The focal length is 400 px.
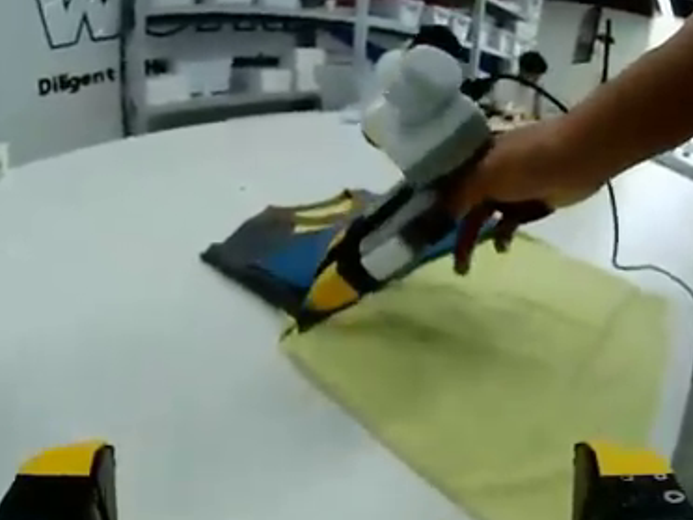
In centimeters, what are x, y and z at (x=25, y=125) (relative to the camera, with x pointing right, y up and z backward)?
(-197.6, 84.1, -173.3)

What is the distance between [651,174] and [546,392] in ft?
4.581

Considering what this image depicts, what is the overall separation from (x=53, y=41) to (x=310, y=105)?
1998 millimetres

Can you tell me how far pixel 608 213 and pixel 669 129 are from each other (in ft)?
1.785

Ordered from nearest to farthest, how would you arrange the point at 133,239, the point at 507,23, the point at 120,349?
the point at 120,349 → the point at 133,239 → the point at 507,23

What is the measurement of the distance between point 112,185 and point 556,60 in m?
5.863

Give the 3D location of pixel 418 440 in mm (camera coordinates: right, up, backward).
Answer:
(42, -105, -211)

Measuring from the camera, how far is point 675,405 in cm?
22.3

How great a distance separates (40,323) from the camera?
0.265 meters

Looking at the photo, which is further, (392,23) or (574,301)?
(392,23)

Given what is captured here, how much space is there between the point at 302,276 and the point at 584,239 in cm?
41.3

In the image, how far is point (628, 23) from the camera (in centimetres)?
382.4

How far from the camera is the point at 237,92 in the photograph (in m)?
2.347

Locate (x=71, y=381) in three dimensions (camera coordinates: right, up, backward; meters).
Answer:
(-0.193, -0.083, -0.219)

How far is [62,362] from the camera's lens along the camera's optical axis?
23.3cm

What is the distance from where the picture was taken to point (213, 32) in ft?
7.723

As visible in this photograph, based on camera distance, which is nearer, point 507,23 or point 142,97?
point 142,97

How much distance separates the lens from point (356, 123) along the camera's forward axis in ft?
3.718

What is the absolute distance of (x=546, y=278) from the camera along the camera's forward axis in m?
0.386

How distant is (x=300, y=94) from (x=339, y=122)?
1.485m

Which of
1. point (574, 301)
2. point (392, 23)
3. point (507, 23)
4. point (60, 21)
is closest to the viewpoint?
point (574, 301)

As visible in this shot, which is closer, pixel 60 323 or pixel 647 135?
pixel 647 135

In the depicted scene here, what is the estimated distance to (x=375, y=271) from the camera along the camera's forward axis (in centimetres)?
27.1
